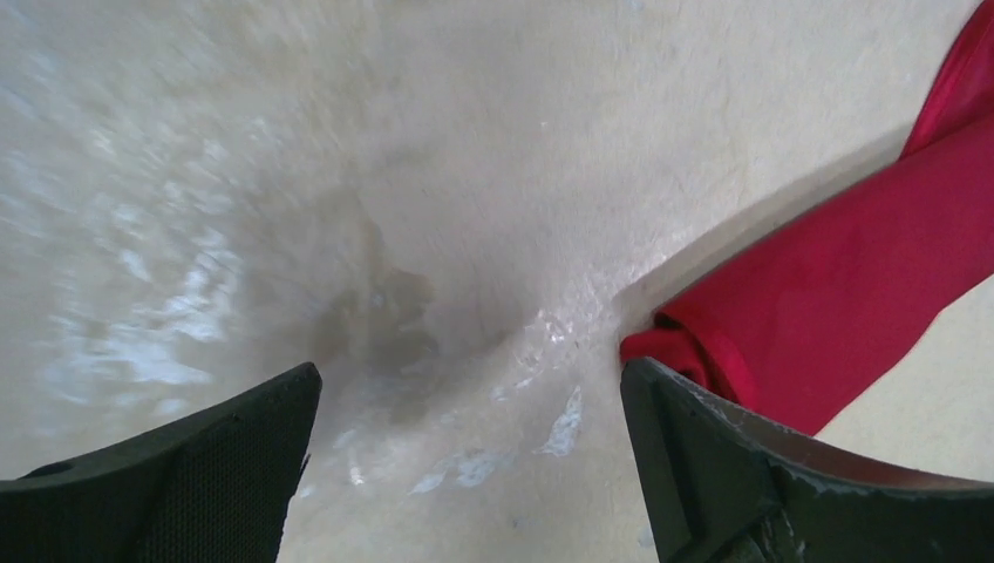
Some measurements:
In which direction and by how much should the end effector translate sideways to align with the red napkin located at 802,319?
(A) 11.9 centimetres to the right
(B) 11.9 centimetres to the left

A

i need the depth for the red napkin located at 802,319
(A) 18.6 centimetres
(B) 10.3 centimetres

A

